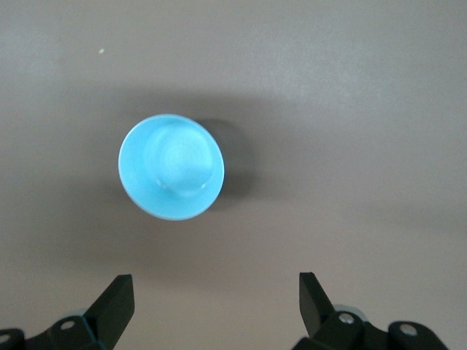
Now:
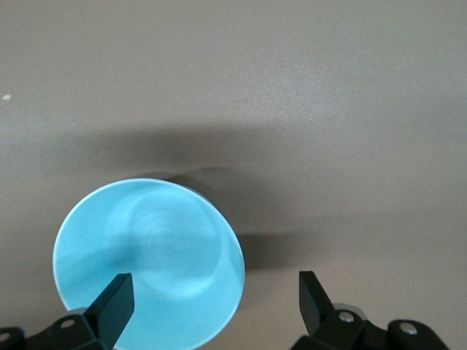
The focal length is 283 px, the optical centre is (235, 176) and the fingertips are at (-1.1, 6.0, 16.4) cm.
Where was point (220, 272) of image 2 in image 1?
[207, 184]
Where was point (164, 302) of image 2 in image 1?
[171, 192]
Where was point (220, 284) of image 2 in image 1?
[207, 190]
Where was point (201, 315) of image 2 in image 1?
[191, 203]
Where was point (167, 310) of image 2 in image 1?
[172, 197]
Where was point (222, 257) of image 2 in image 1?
[212, 177]
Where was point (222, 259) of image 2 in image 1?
[212, 178]
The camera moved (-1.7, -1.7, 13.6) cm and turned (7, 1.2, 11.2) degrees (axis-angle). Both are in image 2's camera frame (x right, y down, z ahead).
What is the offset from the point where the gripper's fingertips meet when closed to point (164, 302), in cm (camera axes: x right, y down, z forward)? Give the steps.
Match in image 1: (171, 192)
Lens distortion: small
With the camera's turn undone = (171, 192) rotated by (-7, -1.2, -11.2) degrees = (171, 240)
Disparity in y = 240 - 302 = -62 px
Pixels from centre = 240 - 176 = 64 px
Depth = (focal length * move down - pixels from centre * move ahead) / disparity = (283 * (-1.7) - 64 * 13.6) / (-62) = (-481.1 - 870.4) / (-62) = -1351.5 / (-62) = 21.8 cm
Right of the camera: about -5.5 cm
Down from the camera: about 9.9 cm
From the fingertips = (right, down, depth) - fingertips = (-5.5, 9.9, 21.8) - (-1.1, 6.0, 16.4) = (-4.4, 3.9, 5.4) cm
Would closing now pinch that exact spot? no
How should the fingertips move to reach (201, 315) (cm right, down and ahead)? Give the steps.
Match in image 1: (191, 203)
Lens distortion: small
With the camera's turn undone = (191, 203) rotated by (-7, -1.2, -11.2) degrees = (194, 247)
Disparity in y = 247 - 315 = -68 px
Pixels from centre = 247 - 176 = 71 px
Depth = (focal length * move down - pixels from centre * move ahead) / disparity = (283 * (-1.7) - 71 * 13.6) / (-68) = (-481.1 - 965.6) / (-68) = -1446.7 / (-68) = 21.3 cm
Right of the camera: about -2.5 cm
Down from the camera: about 10.6 cm
From the fingertips = (right, down, depth) - fingertips = (-2.5, 10.6, 21.3) - (-1.1, 6.0, 16.4) = (-1.4, 4.6, 4.9) cm
Would closing now pinch that exact spot? no
